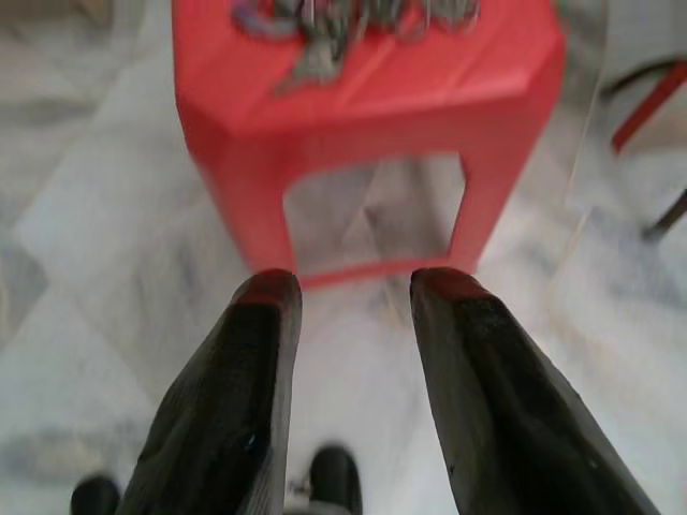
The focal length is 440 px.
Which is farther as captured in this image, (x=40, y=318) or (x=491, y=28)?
(x=40, y=318)

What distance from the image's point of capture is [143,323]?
0.691 metres

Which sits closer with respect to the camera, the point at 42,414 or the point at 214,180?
the point at 214,180

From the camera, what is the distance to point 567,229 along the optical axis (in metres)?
0.697

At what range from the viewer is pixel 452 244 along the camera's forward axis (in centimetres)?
50.4

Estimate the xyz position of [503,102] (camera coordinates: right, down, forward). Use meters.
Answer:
(0.106, -0.097, 0.276)

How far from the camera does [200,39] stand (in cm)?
29.3

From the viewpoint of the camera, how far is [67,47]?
2.824ft

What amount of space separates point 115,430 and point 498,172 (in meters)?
0.644

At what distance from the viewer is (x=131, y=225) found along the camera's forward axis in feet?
2.477

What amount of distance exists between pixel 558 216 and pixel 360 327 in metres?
0.375

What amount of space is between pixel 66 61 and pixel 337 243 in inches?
26.20

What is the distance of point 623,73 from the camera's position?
0.810 m

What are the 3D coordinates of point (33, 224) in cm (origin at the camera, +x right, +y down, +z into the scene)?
(-55.0, -5.0, 77.3)

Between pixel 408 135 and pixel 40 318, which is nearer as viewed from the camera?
pixel 408 135

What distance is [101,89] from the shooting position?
837mm

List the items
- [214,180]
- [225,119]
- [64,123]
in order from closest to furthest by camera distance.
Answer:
[225,119] → [214,180] → [64,123]

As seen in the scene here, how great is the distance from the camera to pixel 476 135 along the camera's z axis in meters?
0.303

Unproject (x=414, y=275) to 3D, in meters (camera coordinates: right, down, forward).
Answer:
(0.018, 0.005, 0.101)

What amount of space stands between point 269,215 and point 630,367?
0.591m

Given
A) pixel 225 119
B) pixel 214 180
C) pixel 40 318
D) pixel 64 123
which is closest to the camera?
pixel 225 119

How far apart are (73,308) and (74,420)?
0.574 ft

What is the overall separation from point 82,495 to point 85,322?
25.1 centimetres
